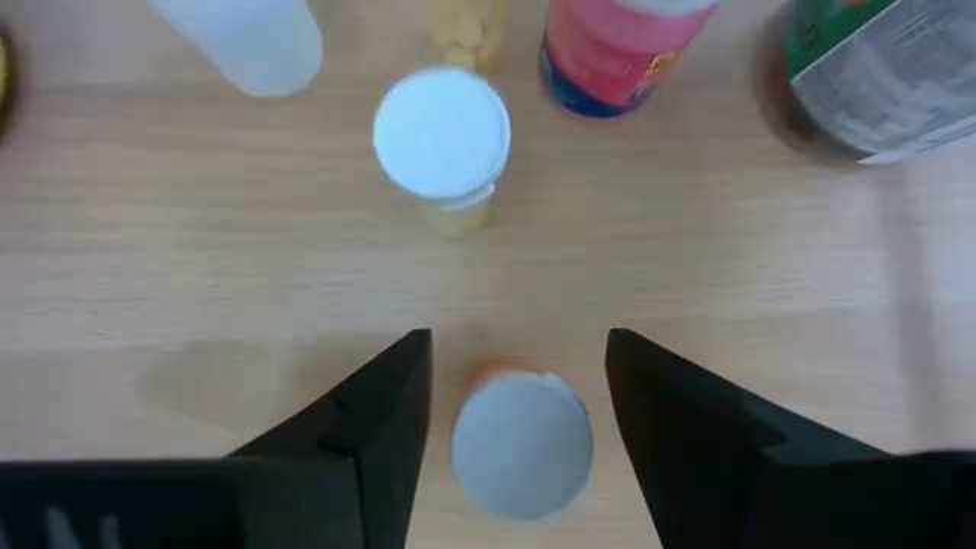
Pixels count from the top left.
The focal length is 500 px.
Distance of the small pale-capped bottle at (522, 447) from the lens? around 3.5 inches
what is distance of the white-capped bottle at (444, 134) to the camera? around 3.7 inches
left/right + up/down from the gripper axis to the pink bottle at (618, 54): right: 0.8 inches, up: 2.5 inches
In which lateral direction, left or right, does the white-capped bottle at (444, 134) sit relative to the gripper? left
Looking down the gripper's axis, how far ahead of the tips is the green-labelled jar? around 1.3 inches
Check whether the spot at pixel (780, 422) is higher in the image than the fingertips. no
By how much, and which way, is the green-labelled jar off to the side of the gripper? right: 3.4 inches
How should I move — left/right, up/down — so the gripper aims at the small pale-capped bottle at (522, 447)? left: 0.1 inches, down: 0.2 inches
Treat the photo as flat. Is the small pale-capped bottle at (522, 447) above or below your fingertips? below
